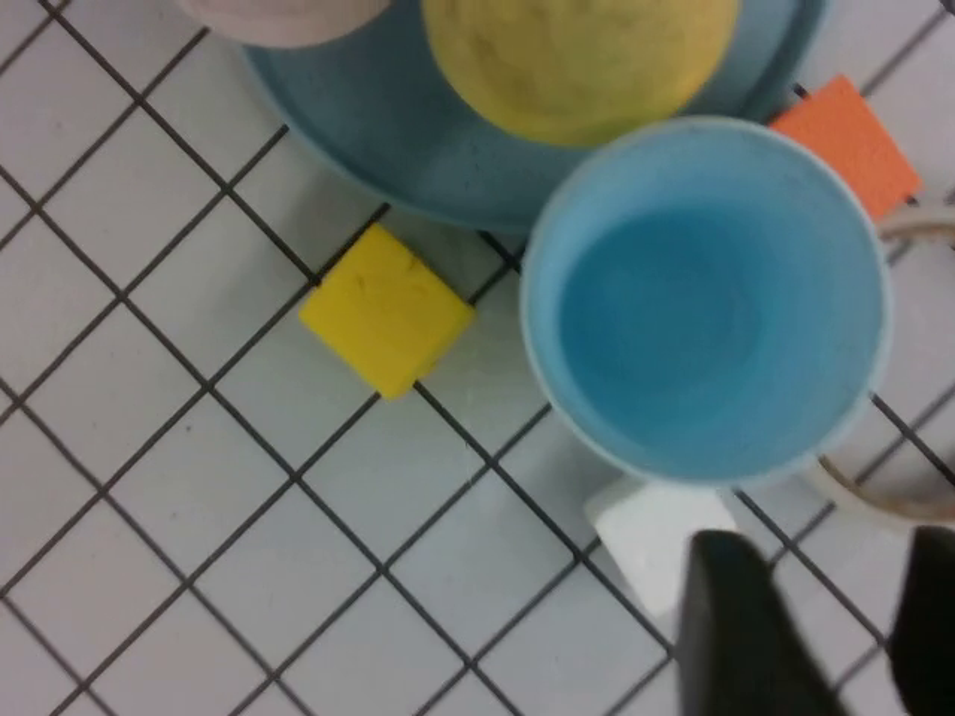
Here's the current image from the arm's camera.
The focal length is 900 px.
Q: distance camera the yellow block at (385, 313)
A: About 10.5 in.
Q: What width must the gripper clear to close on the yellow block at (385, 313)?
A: About 1.6 in.
